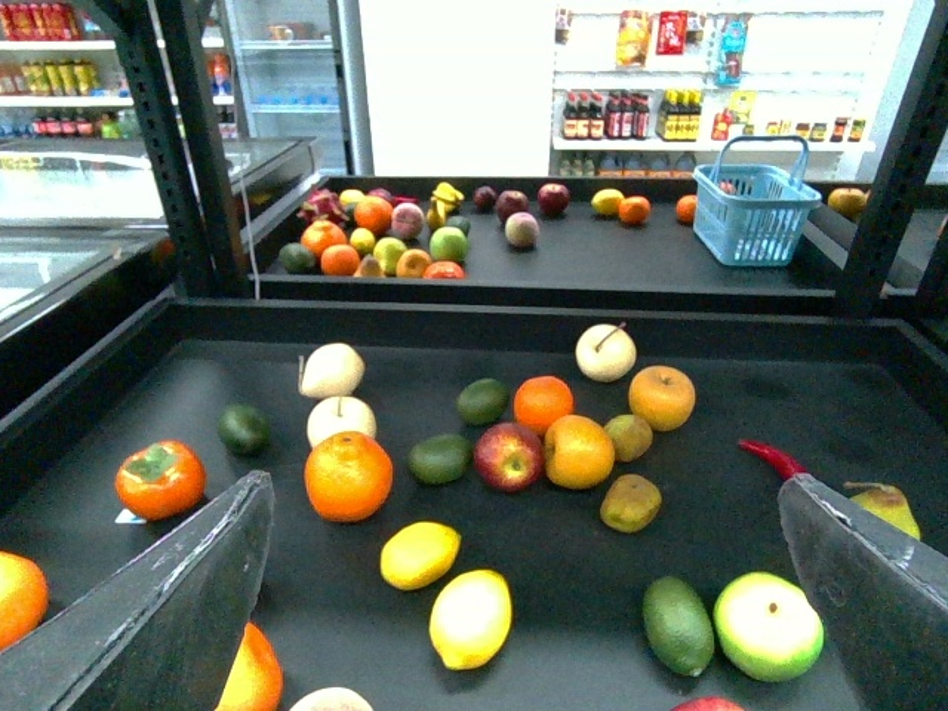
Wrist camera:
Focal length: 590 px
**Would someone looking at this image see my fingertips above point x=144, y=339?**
No.

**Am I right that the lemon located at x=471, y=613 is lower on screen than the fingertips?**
Yes.

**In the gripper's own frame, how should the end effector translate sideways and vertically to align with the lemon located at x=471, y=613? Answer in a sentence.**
It's 1.1 centimeters left and 36.9 centimeters down.

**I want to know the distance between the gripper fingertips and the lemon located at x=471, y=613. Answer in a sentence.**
I estimate 44.7 centimeters.

